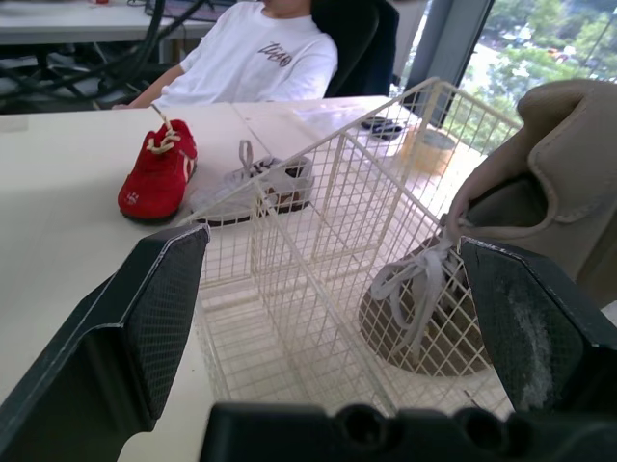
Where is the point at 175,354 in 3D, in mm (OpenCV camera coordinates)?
(-27, 27, 80)

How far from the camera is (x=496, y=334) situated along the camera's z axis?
0.08 metres

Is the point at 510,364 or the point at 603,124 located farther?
the point at 603,124

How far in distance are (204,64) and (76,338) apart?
1.06m

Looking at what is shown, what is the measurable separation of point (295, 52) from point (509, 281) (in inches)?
37.53

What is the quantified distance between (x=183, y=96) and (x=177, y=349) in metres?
1.00

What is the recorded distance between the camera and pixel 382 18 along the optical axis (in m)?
0.93

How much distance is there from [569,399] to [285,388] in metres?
0.27

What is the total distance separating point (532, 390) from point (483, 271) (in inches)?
1.15

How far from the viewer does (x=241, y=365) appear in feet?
1.05

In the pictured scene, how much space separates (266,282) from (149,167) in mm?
197

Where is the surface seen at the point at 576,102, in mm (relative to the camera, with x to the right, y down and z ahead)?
(101, -46, 139)

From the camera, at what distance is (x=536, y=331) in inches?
2.73

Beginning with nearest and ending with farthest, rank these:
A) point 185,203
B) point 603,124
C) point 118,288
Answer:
point 118,288 < point 603,124 < point 185,203

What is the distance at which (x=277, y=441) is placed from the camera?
4.5 centimetres

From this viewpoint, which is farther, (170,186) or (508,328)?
(170,186)

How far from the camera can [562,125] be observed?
0.446 feet

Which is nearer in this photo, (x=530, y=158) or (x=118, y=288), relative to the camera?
(x=118, y=288)

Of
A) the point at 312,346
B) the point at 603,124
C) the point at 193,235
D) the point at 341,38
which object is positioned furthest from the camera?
the point at 341,38

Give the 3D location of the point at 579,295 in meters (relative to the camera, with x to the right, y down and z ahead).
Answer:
(0.050, 0.012, 0.068)

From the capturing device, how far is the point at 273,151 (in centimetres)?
61.5

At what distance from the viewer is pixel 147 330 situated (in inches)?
2.59

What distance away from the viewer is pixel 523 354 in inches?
2.86
